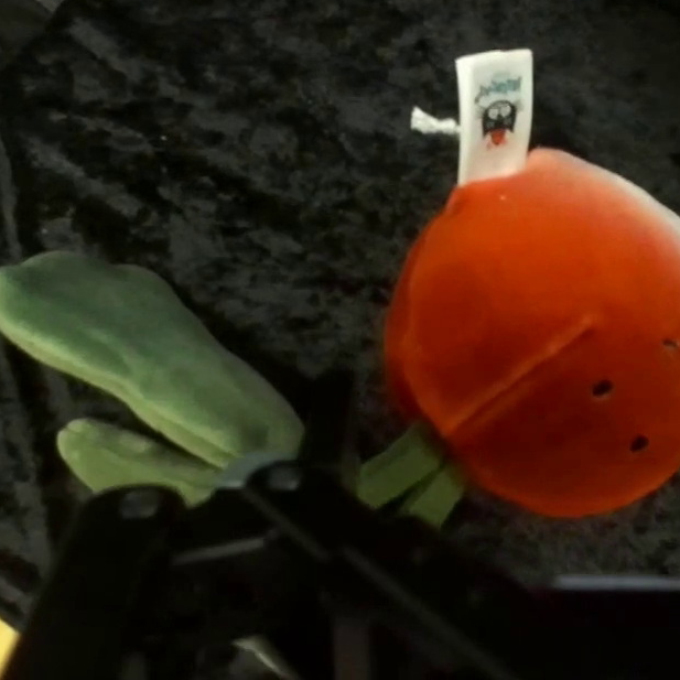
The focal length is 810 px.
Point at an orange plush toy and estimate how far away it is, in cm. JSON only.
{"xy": [556, 327], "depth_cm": 14.8}
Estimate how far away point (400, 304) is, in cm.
16.6
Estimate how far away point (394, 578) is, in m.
0.087
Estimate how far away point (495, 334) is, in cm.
15.1
